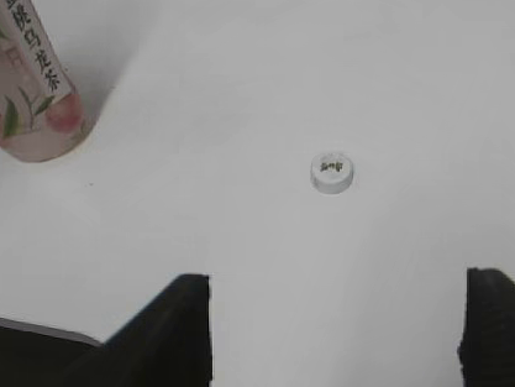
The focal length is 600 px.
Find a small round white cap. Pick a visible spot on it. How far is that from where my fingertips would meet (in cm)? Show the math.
Where the fingertips would meet: pixel (340, 317), depth ~ 12.1 cm
Small round white cap: pixel (334, 174), depth ~ 41.8 cm
Ahead = object depth - fingertip depth = 41.8 - 12.1 = 29.7 cm
Right of the fingertips ~ -0.7 cm
Down from the fingertips ~ -3.6 cm
Straight-line distance = sqrt(ahead**2 + right**2 + down**2) = sqrt(29.7**2 + (-0.7)**2 + (-3.6)**2) = 29.9 cm
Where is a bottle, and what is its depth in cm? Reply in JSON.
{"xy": [10, 53], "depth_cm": 36.7}
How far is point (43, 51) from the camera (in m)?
0.39
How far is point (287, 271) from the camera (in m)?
0.39
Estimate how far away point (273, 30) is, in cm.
51.8
